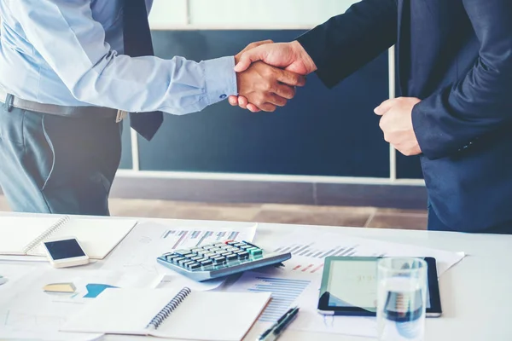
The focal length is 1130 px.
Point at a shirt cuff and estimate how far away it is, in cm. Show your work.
Location: (219, 78)
Edge pixels: (218, 101), (222, 57)
Size in the image = sqrt((222 - 218)^2 + (101 - 57)^2) = 44 px
Actual size: about 9.6 cm
Distance from the camera = focal length * actual size / size in the image = 1130 * 9.6 / 44 = 246.5 cm
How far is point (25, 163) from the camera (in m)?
2.450
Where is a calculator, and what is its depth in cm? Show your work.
Location: (219, 259)
Edge pixels: (160, 262), (291, 254)
Size in the image = sqrt((291 - 160)^2 + (262 - 254)^2) = 131 px
Actual size: about 21.0 cm
Distance from the camera = focal length * actual size / size in the image = 1130 * 21.0 / 131 = 181.1 cm
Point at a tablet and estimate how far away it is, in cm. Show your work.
Location: (363, 286)
Edge pixels: (322, 286), (439, 290)
Size in the image = sqrt((439 - 322)^2 + (290 - 286)^2) = 117 px
Actual size: about 17.8 cm
Distance from the camera = focal length * actual size / size in the image = 1130 * 17.8 / 117 = 171.9 cm
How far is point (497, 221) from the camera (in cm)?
196.4
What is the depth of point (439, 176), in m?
2.012
